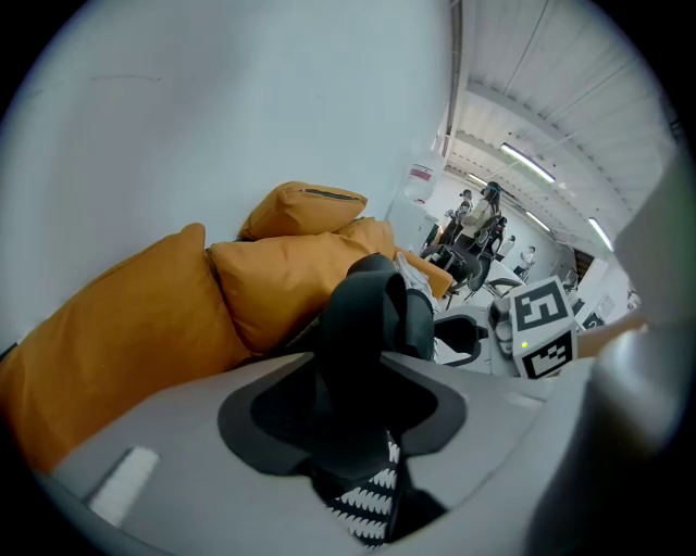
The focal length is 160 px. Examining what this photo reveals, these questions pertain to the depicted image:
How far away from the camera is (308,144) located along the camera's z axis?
0.362 m

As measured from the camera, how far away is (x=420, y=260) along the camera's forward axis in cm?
104.2

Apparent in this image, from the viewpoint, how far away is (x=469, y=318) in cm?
19.4

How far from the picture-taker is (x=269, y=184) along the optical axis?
0.334 m

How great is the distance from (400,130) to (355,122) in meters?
0.588

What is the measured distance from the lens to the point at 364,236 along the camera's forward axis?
495 mm

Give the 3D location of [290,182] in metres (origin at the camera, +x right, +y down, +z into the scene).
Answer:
(-0.095, -0.161, 0.257)

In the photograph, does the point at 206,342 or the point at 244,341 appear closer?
the point at 206,342

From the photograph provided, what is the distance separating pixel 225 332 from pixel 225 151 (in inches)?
12.02

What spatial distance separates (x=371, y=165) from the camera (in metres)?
0.725

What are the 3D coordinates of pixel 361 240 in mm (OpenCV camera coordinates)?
(47, -101, 472)

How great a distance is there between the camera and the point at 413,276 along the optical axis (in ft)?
3.133

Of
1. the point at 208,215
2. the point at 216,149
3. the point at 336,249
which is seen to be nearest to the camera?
the point at 216,149

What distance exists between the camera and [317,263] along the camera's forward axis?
0.305 meters

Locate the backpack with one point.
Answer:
(370,327)

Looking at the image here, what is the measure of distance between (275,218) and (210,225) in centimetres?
14.0

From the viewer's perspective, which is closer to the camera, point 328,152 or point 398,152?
point 328,152

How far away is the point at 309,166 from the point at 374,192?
0.636m
